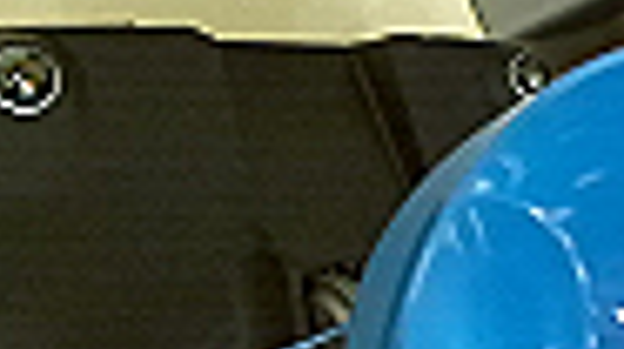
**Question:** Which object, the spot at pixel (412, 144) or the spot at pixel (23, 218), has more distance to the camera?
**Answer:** spot at pixel (412, 144)

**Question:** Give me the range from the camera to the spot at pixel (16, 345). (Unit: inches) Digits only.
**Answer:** 16.0

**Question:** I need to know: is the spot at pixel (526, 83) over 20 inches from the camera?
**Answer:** yep

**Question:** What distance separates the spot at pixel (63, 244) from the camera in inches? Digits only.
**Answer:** 17.3

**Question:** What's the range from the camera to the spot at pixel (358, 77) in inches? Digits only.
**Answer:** 26.5

